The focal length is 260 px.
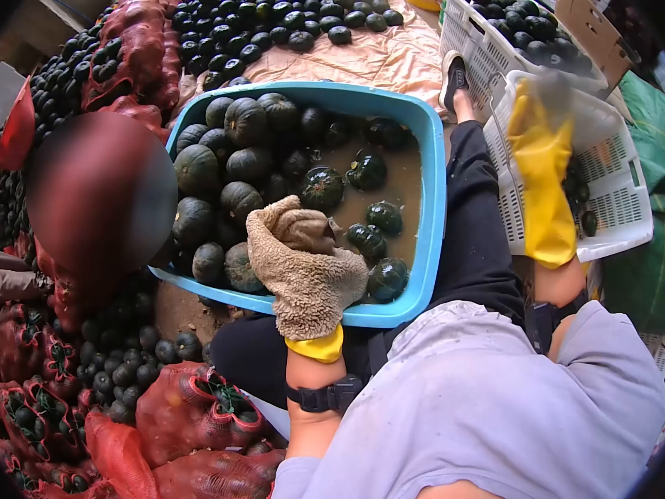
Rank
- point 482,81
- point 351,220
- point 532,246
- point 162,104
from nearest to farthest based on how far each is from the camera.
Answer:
point 532,246 < point 351,220 < point 482,81 < point 162,104

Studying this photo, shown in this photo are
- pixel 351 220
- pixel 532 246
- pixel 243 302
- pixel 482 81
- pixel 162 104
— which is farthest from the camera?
pixel 162 104

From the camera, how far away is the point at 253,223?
359 mm

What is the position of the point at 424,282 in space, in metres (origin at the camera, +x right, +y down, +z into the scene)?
(0.154, 0.055, 0.406)

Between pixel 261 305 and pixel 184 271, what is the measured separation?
0.691 ft

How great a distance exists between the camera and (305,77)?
776 millimetres

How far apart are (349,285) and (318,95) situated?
0.401 meters

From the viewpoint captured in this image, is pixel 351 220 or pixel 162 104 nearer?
pixel 351 220

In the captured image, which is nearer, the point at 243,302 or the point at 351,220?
the point at 243,302

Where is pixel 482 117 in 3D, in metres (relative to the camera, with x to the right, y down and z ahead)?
(0.522, -0.450, 0.683)

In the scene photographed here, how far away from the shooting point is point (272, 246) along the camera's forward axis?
1.113ft

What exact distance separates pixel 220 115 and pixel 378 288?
483 mm

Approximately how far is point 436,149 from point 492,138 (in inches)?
12.92

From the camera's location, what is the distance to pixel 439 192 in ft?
1.351

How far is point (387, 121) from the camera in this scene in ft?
1.614

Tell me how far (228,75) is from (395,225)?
2.894ft

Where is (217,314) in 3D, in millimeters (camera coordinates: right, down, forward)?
(-371, 212, 754)

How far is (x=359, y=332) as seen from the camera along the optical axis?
0.428 m

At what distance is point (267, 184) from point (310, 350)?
0.338 metres

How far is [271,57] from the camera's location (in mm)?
799

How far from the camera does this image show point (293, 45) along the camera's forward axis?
76.6 cm

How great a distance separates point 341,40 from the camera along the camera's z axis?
2.490 ft

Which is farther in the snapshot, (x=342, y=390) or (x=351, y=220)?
(x=351, y=220)
